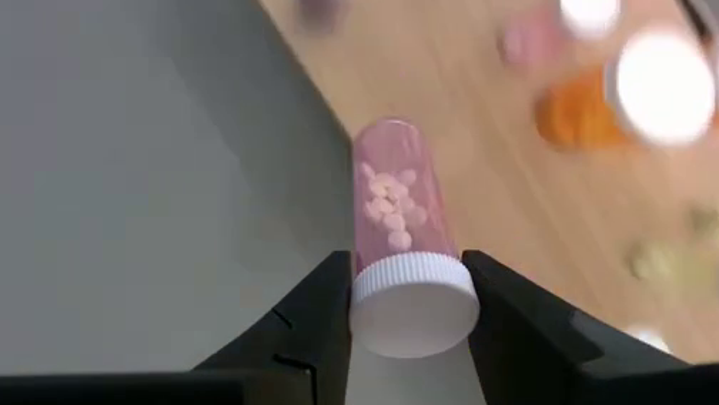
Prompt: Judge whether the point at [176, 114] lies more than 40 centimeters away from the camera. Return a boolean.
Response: False

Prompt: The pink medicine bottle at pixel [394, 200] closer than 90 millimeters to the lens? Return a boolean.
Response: False

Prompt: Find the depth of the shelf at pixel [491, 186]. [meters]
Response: About 0.234 meters.

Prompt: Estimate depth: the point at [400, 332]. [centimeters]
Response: About 9.4 centimeters.

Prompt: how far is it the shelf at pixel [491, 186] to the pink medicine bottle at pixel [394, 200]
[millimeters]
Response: About 137 millimeters.

